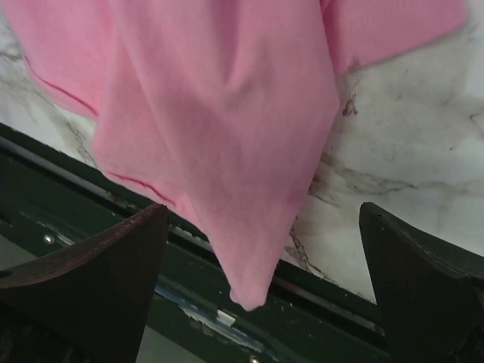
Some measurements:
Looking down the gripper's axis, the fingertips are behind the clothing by 0.049 m.
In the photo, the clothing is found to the left of the gripper.
